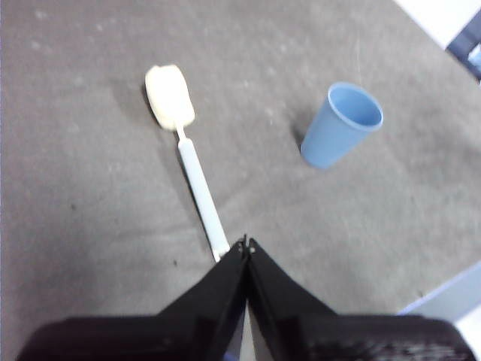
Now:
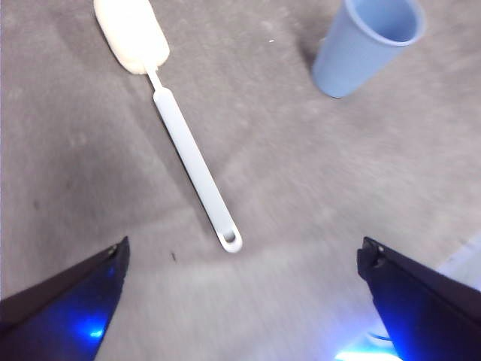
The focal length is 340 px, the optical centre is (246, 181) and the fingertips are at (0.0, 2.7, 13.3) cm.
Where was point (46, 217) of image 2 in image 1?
[79, 217]
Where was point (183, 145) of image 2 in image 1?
[196, 182]
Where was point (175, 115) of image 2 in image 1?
[193, 159]
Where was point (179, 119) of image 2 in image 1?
[195, 163]
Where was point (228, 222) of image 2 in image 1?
[223, 243]
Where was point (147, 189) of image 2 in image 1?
[162, 210]
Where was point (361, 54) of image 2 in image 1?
[337, 133]
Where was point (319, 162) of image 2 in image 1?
[301, 212]
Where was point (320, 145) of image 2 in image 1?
[303, 200]
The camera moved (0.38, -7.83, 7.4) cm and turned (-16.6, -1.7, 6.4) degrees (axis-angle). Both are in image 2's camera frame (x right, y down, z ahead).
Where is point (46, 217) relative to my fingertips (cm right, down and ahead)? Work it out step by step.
Match in image 1: (79, 217)
Lens distortion: small
With the camera's turn undone = (79, 217) rotated by (16.6, 1.7, -6.4) degrees = (90, 136)
Shift in y = 136 - 217 = -81 px
Pixels from centre = 136 - 181 = -45 px
Depth = (focal length * move down - pixels from centre * move ahead) / shift = (340 * (-7.83) - (-45) * 7.4) / (-81) = (-2662.2 - (-333)) / (-81) = -2329.2 / (-81) = 28.8 cm
Right of the camera = (x - centre x) * depth / focal length = (46 - 246) * 28.8 / 340 = -16.9 cm
Down from the camera = (y - centre y) * depth / focal length = (217 - 181) * 28.8 / 340 = 3.0 cm
Offset = (right, down, depth) - fingertips = (-16.9, 3.0, 28.8) - (0.0, 2.7, 13.3) = (-16.9, 0.3, 15.5) cm
If I closed now, would that point be between the fingertips? no
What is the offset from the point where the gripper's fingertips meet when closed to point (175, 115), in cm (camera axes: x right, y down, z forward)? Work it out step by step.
Match in image 1: (193, 159)
Lens distortion: small
With the camera's turn undone = (193, 159) rotated by (16.6, 1.7, -6.4) degrees = (192, 62)
Shift in y = 62 - 115 = -53 px
Pixels from centre = 62 - 181 = -119 px
Depth = (focal length * move down - pixels from centre * move ahead) / shift = (340 * (-7.83) - (-119) * 7.4) / (-53) = (-2662.2 - (-880.6)) / (-53) = -1781.6 / (-53) = 33.6 cm
Right of the camera = (x - centre x) * depth / focal length = (175 - 246) * 33.6 / 340 = -7.0 cm
Down from the camera = (y - centre y) * depth / focal length = (115 - 181) * 33.6 / 340 = -6.5 cm
Offset = (right, down, depth) - fingertips = (-7.0, -6.5, 33.6) - (0.0, 2.7, 13.3) = (-7.0, -9.2, 20.3) cm
If I closed now, would that point be between the fingertips? no
